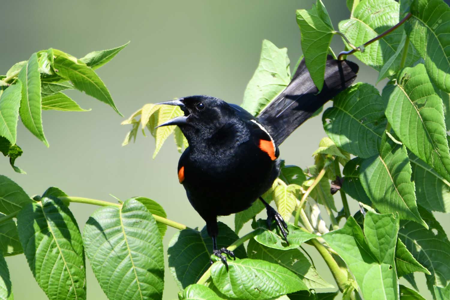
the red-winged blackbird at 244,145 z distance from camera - 0.519 m
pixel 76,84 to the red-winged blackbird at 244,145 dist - 0.144 m
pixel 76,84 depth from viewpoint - 0.429 m
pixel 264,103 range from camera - 0.524 m
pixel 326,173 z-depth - 0.459 m
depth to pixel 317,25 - 0.394 m
